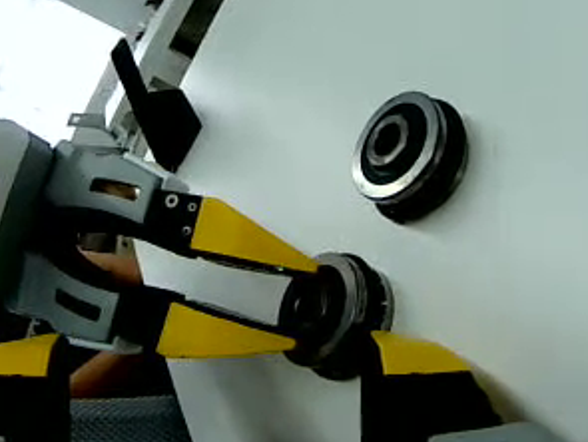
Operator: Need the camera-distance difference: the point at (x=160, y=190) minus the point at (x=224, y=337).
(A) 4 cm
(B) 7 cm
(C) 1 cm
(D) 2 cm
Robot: D
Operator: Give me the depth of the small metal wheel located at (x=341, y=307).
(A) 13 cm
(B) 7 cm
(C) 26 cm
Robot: A
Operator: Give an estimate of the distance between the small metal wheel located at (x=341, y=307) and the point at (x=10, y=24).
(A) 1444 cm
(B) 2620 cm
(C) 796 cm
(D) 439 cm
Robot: D
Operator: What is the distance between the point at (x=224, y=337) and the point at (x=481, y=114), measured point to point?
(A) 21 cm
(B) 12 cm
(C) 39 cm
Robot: B
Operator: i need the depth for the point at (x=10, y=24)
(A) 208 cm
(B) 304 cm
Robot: B
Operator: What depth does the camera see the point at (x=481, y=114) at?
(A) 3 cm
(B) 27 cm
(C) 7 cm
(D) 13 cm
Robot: D
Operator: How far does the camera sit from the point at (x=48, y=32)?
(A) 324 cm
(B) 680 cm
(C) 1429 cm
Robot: A
